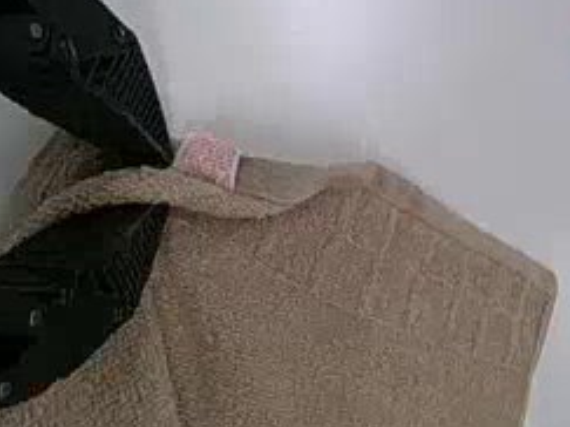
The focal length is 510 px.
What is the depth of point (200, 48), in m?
0.201
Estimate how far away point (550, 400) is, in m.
0.318
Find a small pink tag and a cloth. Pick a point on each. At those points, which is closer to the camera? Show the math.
Small pink tag: pixel (207, 158), depth: about 19.6 cm
Cloth: pixel (331, 334), depth: about 22.5 cm
Comparison: 19.6 < 22.5
Answer: small pink tag
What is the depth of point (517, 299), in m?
0.305
